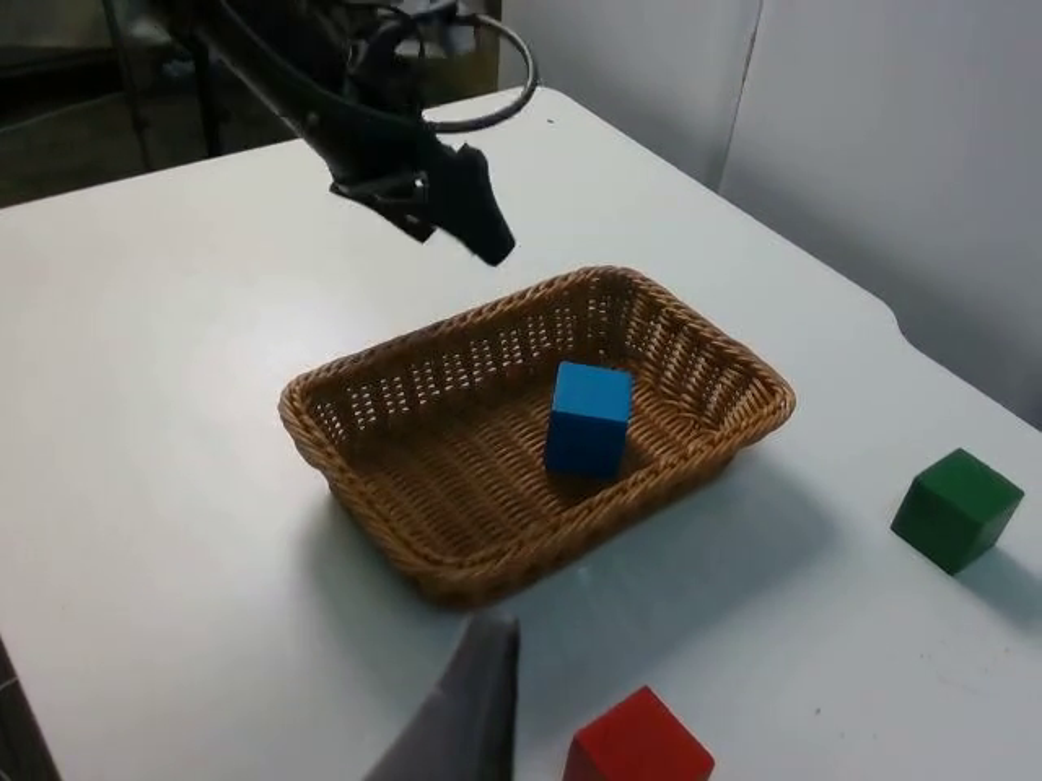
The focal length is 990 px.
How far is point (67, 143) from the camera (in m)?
2.46
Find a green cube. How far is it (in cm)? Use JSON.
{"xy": [956, 510], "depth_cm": 61.0}
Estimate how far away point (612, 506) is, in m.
0.56
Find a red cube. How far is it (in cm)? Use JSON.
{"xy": [639, 741], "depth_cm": 46.4}
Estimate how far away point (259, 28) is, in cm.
50.3
